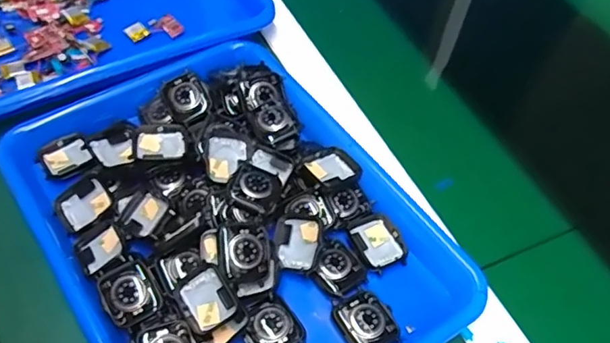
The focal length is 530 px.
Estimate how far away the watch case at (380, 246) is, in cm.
40.7
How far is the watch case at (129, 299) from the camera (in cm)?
36.0
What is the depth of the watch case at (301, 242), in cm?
38.8
